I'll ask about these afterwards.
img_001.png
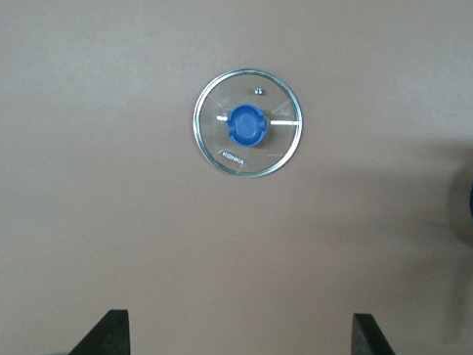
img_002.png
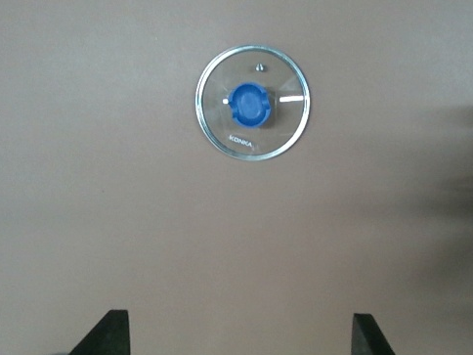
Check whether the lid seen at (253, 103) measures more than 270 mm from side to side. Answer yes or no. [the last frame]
no

